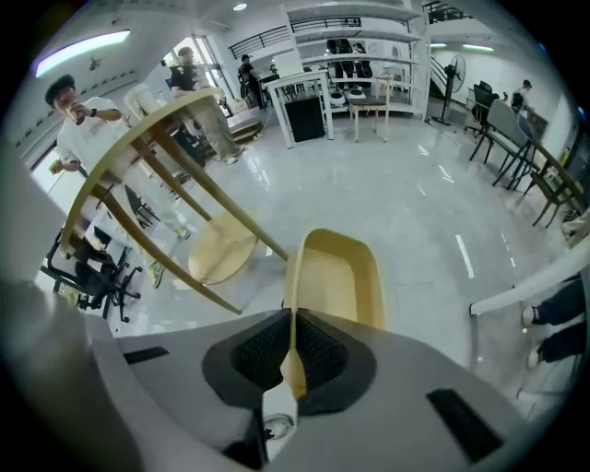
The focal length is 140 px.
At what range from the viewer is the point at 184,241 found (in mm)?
1103

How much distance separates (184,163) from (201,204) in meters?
1.422

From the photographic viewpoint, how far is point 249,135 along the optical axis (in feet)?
6.987

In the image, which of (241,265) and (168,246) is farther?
(168,246)

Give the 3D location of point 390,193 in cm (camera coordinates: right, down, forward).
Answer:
(65.1, -32.3, 80.6)

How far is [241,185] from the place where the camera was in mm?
1310

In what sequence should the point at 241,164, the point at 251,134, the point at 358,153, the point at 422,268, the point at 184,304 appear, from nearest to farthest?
the point at 422,268, the point at 184,304, the point at 358,153, the point at 241,164, the point at 251,134

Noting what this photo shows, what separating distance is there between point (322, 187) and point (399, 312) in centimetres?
90.8

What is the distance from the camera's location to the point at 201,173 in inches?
11.34

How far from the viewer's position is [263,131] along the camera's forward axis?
2313mm

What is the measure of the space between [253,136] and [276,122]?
0.716 m

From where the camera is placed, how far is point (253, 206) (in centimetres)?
106.5

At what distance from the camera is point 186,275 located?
0.411m

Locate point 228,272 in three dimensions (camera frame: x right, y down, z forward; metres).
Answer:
(-0.235, 0.113, 0.453)

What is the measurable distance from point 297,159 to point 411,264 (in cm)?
133.6

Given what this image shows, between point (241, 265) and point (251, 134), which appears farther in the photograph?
point (251, 134)

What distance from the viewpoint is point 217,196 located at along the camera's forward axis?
1.122ft
